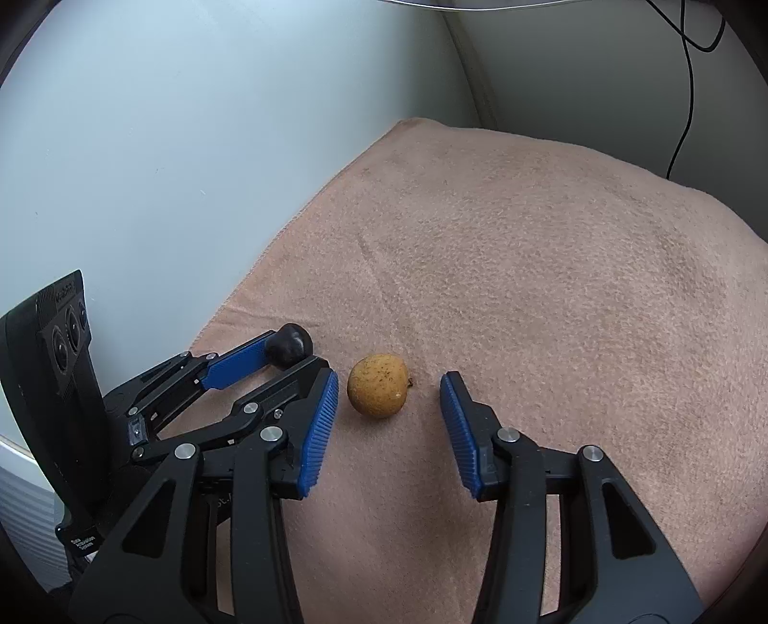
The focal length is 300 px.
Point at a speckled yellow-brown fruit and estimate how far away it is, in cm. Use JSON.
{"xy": [377, 384], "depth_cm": 11.1}
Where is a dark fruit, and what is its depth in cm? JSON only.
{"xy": [289, 345], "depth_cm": 14.7}
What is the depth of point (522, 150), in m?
0.172
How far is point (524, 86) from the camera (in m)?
0.245
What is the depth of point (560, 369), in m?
0.101
